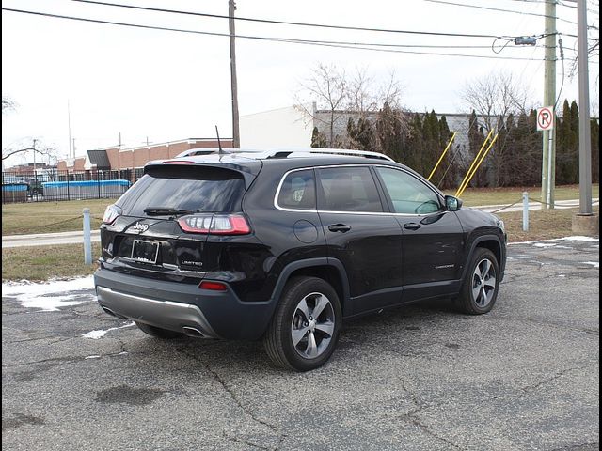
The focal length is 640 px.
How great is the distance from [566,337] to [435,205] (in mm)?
1784

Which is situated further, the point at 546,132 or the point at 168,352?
the point at 546,132

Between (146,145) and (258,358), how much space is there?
6054 cm

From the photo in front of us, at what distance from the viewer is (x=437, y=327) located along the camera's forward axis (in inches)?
254

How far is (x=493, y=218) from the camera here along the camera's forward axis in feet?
23.6

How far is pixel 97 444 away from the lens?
3.71m

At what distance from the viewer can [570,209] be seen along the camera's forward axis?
66.5 feet

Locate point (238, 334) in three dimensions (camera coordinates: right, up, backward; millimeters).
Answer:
(-464, -805, -4711)

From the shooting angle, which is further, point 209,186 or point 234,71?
point 234,71

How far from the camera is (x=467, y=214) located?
6.83 metres

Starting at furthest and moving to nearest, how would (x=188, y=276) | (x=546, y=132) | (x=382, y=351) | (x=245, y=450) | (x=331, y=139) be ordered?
(x=331, y=139), (x=546, y=132), (x=382, y=351), (x=188, y=276), (x=245, y=450)

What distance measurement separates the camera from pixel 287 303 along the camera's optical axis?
4895 millimetres

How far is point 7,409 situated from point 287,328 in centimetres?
201

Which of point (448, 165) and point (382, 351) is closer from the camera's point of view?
point (382, 351)

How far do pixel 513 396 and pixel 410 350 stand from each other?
4.03 ft

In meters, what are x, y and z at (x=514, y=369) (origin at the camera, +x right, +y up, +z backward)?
(1.71, -1.16, -5.11)

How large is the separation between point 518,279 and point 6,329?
6.79 meters

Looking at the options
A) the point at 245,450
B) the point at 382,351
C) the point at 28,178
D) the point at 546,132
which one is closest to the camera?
the point at 245,450

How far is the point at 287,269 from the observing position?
488cm

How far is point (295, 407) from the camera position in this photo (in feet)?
14.2

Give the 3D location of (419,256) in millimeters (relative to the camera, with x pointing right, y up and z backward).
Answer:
(1132, -302, -6094)

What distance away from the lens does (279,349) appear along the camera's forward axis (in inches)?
192

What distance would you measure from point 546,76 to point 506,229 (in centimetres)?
667
